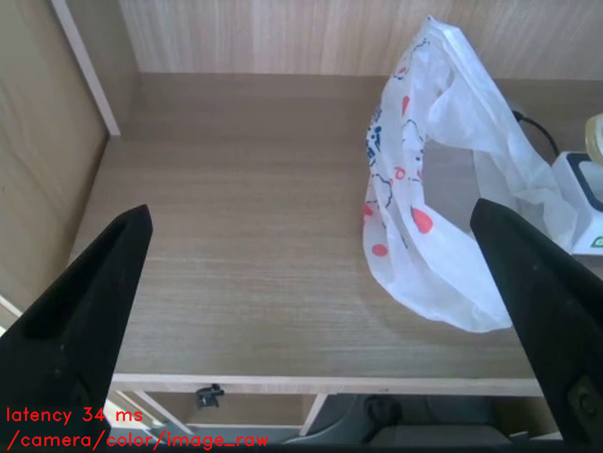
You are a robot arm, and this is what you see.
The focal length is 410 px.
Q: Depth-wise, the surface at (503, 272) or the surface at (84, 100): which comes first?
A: surface at (503, 272)
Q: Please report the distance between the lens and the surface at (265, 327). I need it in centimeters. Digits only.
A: 39.0
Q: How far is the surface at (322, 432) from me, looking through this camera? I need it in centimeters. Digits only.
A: 89.1
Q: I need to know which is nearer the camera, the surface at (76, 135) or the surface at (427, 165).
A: surface at (76, 135)
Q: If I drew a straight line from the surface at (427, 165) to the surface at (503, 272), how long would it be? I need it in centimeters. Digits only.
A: 42.8
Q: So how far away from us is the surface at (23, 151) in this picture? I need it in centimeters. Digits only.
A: 35.0
